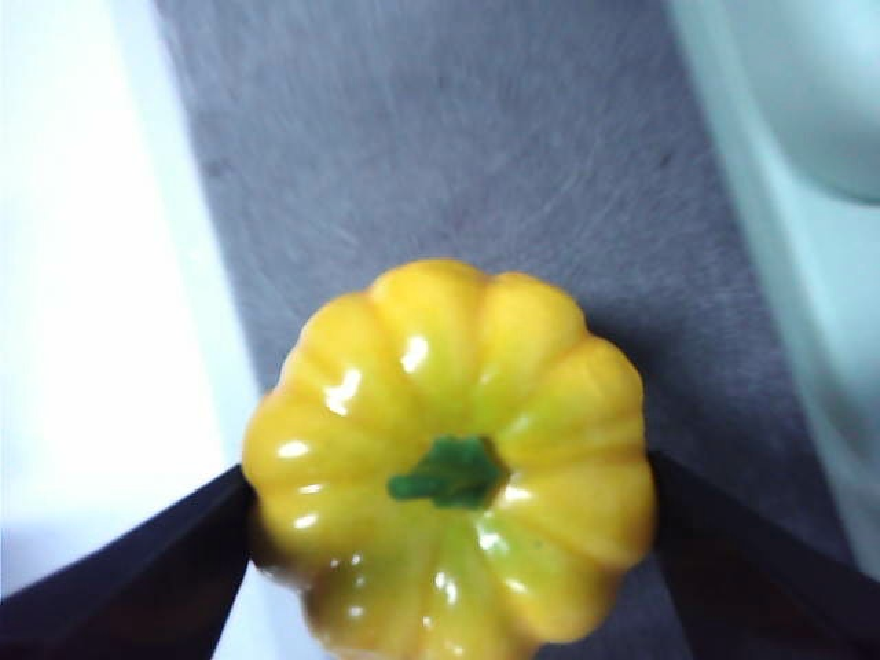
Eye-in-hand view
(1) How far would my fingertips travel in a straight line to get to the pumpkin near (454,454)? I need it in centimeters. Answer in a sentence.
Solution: The pumpkin near (454,454) sits 3 cm from the gripper's fingertips.
